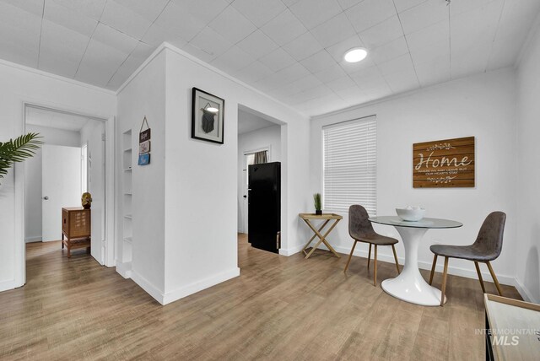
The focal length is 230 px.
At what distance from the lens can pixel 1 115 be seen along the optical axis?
250 centimetres

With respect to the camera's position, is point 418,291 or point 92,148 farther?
point 92,148

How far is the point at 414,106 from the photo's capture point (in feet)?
11.2

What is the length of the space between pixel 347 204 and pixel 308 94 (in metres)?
2.05

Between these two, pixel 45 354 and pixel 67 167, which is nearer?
pixel 45 354

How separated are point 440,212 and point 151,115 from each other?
3940mm

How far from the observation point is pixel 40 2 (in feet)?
5.75

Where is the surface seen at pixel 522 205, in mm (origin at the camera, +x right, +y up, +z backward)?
(2767, -273, -2492)

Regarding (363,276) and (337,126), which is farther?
(337,126)

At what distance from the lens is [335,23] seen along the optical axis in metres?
2.02

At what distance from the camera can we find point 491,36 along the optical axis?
2.18 m

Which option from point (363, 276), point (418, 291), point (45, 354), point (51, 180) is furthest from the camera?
point (51, 180)

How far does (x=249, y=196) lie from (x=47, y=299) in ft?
10.1

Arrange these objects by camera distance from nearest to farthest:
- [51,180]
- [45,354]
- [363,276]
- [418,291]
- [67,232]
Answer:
[45,354] → [418,291] → [363,276] → [67,232] → [51,180]

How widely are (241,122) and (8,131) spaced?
3445mm

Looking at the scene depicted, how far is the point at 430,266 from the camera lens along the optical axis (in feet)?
10.6

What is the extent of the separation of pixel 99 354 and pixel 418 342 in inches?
91.3

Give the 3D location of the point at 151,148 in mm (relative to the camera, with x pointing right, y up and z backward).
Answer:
(-1312, 360, -2520)

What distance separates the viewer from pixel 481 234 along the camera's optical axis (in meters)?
2.54

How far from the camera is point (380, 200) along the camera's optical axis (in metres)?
3.72

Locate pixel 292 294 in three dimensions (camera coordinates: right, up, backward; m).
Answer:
(0.25, -1.25, -2.50)

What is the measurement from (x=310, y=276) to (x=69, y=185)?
17.7ft

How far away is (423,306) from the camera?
2.24 m
